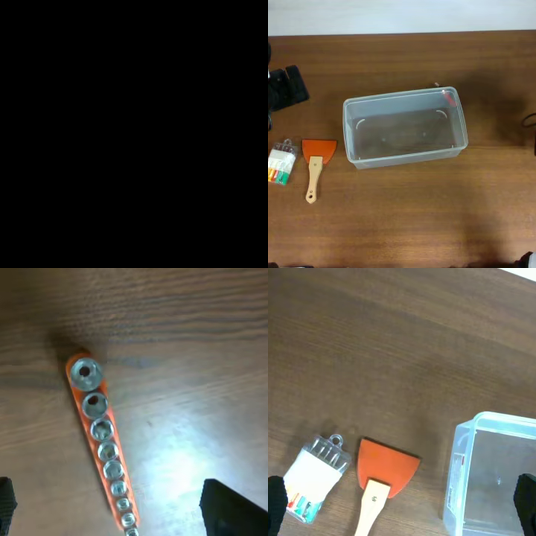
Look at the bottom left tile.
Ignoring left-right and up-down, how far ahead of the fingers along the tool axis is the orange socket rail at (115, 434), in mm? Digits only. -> 49
